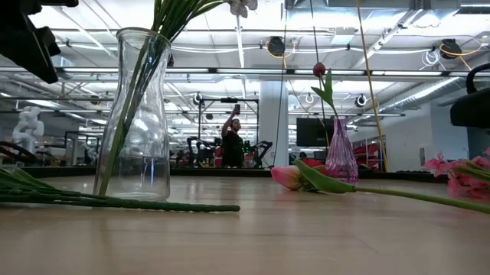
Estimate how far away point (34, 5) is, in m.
0.304
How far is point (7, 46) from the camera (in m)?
0.245
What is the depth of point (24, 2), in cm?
25.3
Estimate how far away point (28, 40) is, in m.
0.252
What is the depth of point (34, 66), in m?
0.255
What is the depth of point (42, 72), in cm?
28.5
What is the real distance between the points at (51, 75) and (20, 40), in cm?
4.6
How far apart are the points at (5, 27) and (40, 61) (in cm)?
4.0
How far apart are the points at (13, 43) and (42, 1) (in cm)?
9.7
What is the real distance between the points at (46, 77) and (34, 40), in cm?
4.5
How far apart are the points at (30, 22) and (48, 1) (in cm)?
3.4
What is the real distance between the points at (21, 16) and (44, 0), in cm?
7.8
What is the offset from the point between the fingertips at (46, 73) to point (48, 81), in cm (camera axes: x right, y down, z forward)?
-0.7, 0.6, 1.2
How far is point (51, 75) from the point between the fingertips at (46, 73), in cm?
1.5
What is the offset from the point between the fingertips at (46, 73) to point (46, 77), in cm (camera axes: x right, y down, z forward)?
-0.9, 0.1, 1.2
